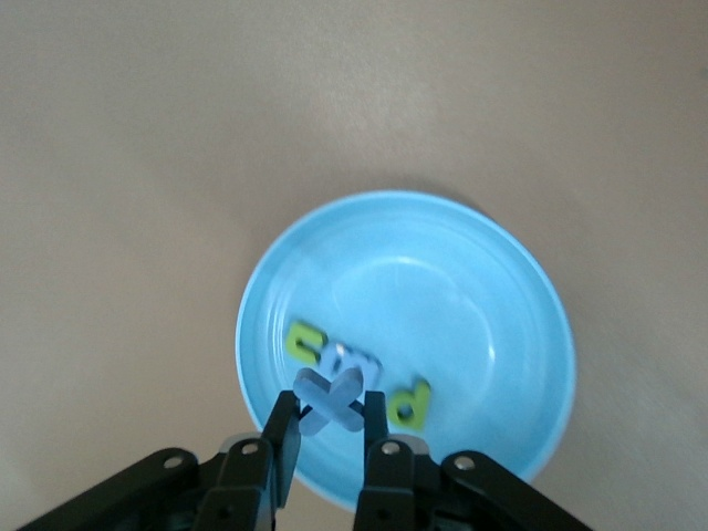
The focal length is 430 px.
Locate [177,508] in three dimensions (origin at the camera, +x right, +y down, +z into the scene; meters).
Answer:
(-0.045, 0.059, 0.105)

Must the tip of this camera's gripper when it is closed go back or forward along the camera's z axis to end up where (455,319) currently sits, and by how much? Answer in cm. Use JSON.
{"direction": "forward", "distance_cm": 9.6}

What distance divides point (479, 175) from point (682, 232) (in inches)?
4.43

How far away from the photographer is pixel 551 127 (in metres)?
0.238

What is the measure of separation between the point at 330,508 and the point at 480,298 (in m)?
0.185

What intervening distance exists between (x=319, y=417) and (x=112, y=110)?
0.888ft

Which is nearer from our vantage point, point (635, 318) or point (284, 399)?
point (284, 399)

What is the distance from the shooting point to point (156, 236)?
303 millimetres

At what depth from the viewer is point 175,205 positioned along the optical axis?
0.973 feet

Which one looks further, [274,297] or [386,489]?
[274,297]

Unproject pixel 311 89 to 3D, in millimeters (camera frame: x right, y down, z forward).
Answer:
(-29, -112, 265)

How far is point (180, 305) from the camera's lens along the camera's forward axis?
1.005 feet

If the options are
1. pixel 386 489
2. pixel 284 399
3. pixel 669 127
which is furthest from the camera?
pixel 669 127

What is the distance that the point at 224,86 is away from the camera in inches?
10.92

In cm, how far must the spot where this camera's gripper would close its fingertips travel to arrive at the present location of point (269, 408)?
13.1

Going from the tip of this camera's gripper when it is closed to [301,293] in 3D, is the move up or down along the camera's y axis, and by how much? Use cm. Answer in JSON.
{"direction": "up", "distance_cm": 4.7}

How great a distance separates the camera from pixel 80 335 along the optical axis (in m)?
0.330

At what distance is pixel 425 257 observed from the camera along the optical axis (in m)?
0.258

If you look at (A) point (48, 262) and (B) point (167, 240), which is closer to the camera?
(B) point (167, 240)

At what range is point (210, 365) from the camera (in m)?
0.308

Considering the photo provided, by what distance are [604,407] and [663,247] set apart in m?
0.098

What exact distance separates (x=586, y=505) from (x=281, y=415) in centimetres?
22.7

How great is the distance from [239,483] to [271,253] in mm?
171

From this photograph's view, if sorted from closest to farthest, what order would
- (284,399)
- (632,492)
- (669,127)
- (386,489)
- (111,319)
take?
1. (386,489)
2. (284,399)
3. (669,127)
4. (632,492)
5. (111,319)

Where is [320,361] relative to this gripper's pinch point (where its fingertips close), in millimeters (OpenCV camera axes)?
(-14, -3, 114)

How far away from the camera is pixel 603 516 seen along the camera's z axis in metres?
0.260

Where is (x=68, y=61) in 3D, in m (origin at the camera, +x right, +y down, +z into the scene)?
(-0.205, -0.148, 0.301)
